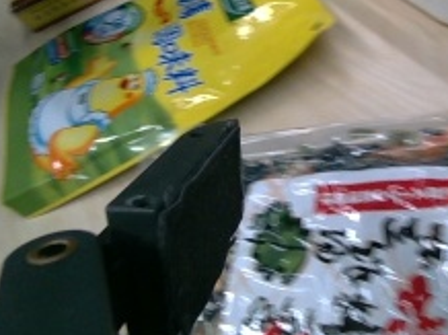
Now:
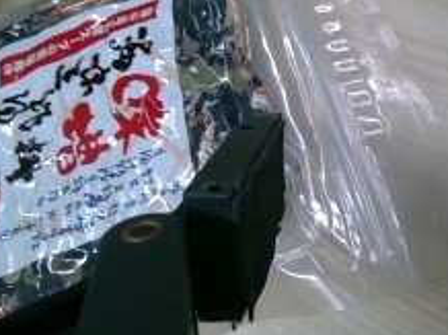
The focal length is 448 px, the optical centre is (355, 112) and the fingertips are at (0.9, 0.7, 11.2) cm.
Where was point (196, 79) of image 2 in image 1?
out of view
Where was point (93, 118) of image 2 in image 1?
[433, 299]
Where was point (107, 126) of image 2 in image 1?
out of view
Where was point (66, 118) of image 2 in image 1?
[401, 286]
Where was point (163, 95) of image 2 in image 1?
out of view
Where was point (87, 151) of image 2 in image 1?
out of view
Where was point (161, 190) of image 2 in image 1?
out of view
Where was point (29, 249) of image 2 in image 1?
out of view
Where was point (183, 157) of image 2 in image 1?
out of view
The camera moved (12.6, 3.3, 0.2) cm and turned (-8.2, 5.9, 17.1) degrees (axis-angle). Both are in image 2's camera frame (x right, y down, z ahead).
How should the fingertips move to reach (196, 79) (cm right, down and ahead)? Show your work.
Match in image 1: out of view, so can't triangulate
Depth by eye ≈ 16.7 cm
Right of the camera = (x - centre x) × depth / focal length = (196 - 355) × 16.7 / 448 = -5.9 cm
Down from the camera = (y - centre y) × depth / focal length = (79 - 112) × 16.7 / 448 = -1.2 cm
From the fingertips = (right, down, depth) - fingertips = (-5.9, -1.2, 16.7) - (0.9, 0.7, 11.2) = (-6.8, -1.9, 5.5) cm
Between the fingers? no
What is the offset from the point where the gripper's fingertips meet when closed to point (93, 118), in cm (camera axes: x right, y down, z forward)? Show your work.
Match in image 1: (433, 299)
Lens distortion: small
Corrected for the turn = (433, 299) rotated by (8.2, -5.9, -17.1) degrees = (423, 204)
Parallax in x = 423 - 93 = 330 px
Pixels from centre = 423 - 355 = 68 px
Depth = (focal length × move right - pixels from centre × move ahead) / parallax = (448 × 12.6 - 68 × 0.2) / 330 = (5644.8 - 13.6) / 330 = 5631.2 / 330 = 17.1 cm
Right of the camera = (x - centre x) × depth / focal length = (93 - 355) × 17.1 / 448 = -10.0 cm
Down from the camera = (y - centre y) × depth / focal length = (118 - 112) × 17.1 / 448 = 0.2 cm
From the fingertips = (right, down, depth) - fingertips = (-10.0, 0.2, 17.1) - (0.9, 0.7, 11.2) = (-10.9, -0.5, 5.9) cm
Between the fingers? no
